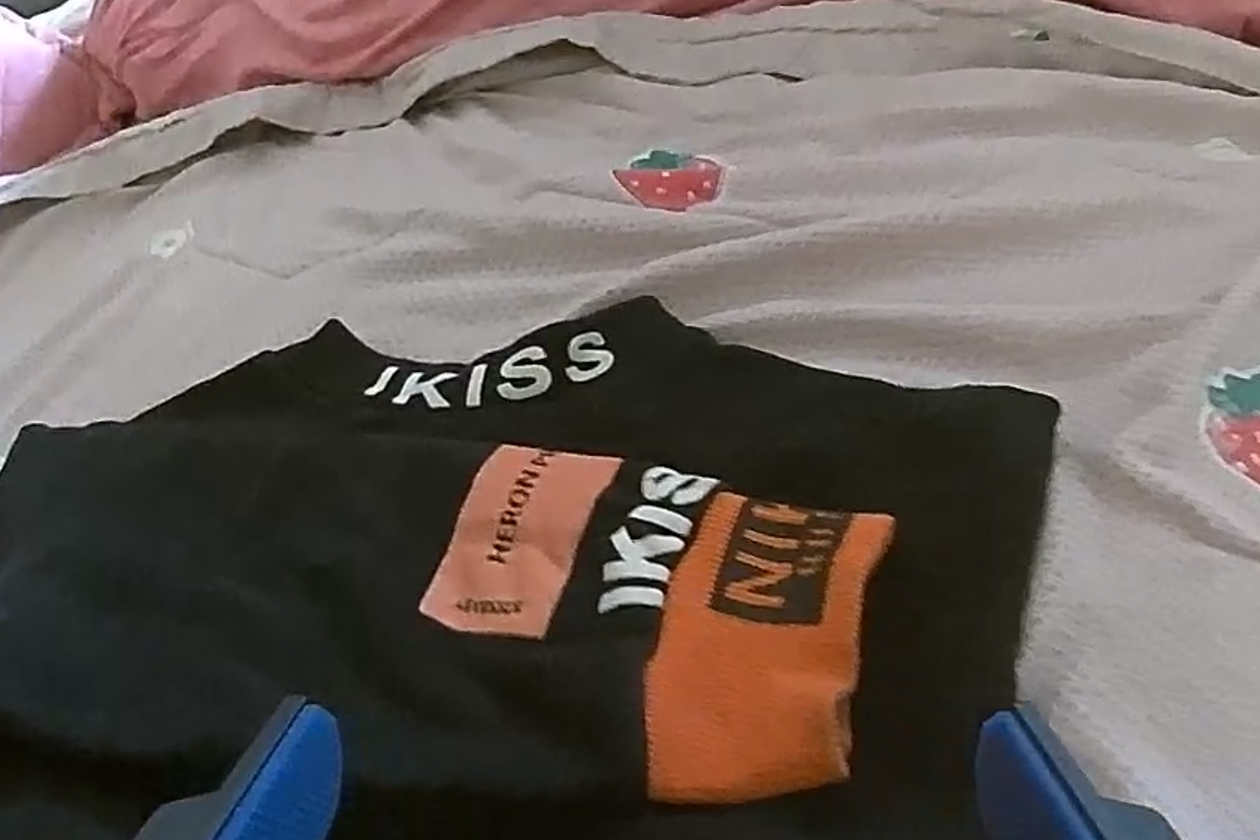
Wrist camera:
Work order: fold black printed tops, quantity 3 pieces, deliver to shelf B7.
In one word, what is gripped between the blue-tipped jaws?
Nothing

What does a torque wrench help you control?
How tightly a fastener is turned.

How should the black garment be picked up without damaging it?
Gently pinch a fold of fabric.

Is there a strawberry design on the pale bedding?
Yes, there is.

Check whether the width of the orange panel near (757, 655) is under 0.1 m.
yes

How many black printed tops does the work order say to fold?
The work order says to fold 3 pieces.

